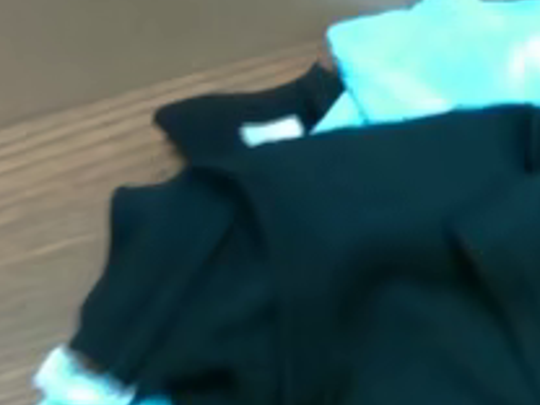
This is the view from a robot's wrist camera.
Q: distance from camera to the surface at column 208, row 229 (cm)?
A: 29.7
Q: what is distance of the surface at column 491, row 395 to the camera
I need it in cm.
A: 27.9
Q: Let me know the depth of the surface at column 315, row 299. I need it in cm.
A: 28.2
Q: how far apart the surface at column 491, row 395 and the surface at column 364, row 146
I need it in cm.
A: 9.6
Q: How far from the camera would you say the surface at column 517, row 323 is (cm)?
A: 28.2
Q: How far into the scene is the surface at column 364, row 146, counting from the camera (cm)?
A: 30.2
